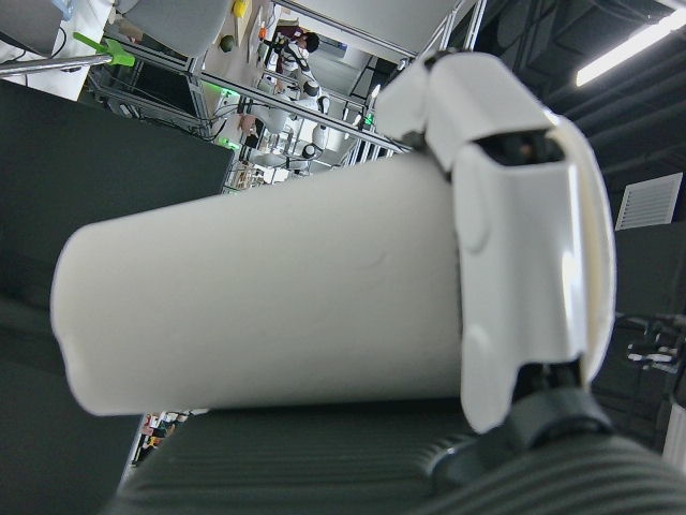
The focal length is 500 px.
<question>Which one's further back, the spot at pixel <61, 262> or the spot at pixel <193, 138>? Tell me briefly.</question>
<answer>It's the spot at pixel <193, 138>.</answer>
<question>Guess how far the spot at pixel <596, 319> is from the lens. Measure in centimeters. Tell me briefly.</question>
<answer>That's 8.6cm.</answer>
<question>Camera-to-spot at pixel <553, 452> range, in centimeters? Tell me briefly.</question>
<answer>Approximately 7.0cm.</answer>
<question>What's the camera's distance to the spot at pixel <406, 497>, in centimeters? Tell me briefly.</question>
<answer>Depth: 7.7cm.</answer>
